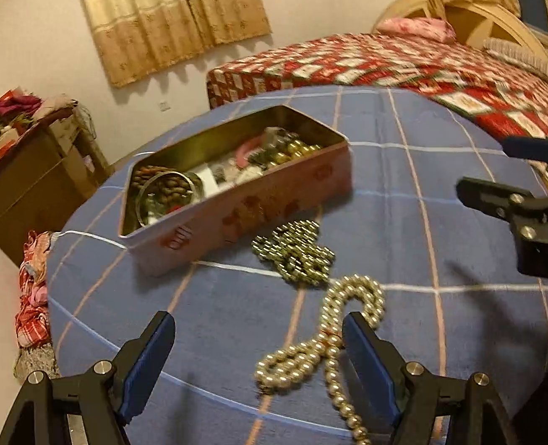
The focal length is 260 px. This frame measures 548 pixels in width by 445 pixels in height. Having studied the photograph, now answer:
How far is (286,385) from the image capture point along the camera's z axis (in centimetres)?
11.1

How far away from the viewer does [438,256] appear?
0.15 m

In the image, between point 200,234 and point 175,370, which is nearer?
point 175,370

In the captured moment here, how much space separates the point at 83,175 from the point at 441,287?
141.1cm

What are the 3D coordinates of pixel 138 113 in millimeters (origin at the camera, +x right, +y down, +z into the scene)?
(-1145, -972, 1877)

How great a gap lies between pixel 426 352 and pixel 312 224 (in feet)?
0.41

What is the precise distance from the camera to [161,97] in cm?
191.6

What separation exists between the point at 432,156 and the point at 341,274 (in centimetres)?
18.3

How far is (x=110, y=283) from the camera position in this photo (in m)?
0.19

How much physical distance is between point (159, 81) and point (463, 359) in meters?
2.41

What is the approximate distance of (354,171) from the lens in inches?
9.62

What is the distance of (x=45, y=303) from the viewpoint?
0.69 metres

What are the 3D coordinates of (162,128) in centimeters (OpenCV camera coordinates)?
(-99.1, -86.8, 207.6)

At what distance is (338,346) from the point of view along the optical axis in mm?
122

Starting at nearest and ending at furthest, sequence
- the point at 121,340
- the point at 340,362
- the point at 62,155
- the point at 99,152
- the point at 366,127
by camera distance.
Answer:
the point at 340,362
the point at 121,340
the point at 366,127
the point at 62,155
the point at 99,152

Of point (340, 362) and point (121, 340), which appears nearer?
point (340, 362)

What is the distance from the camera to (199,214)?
0.18 metres

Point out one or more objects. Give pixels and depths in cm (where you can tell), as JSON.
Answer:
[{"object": "cabinet", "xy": [32, 179]}, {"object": "tin", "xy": [238, 191], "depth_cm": 18.2}, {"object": "bed", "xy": [402, 70], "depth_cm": 49.1}, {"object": "dark bead necklace", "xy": [297, 254]}, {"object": "table", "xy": [465, 250], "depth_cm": 15.0}, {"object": "pearl necklace", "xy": [330, 342]}]
